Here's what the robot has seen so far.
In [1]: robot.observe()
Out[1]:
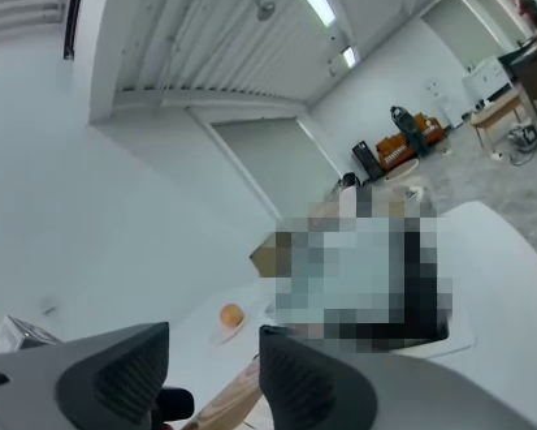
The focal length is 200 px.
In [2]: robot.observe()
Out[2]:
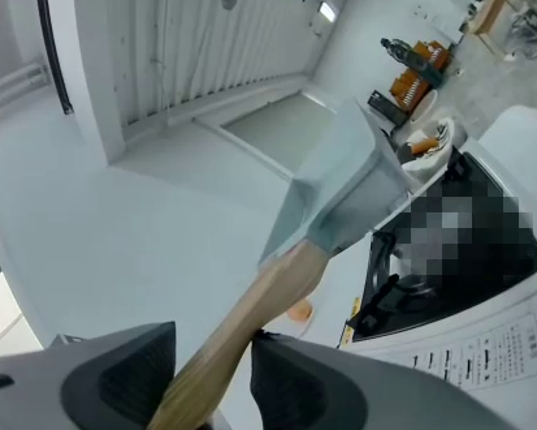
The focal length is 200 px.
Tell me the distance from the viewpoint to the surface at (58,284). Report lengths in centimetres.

68

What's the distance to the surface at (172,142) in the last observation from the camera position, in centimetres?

173

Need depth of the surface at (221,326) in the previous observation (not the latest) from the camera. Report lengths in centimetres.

57

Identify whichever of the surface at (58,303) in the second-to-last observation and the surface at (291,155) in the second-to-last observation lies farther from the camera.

surface at (291,155) in the second-to-last observation

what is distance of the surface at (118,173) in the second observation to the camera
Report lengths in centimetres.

129

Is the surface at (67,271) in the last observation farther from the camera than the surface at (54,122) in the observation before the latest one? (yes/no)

No.

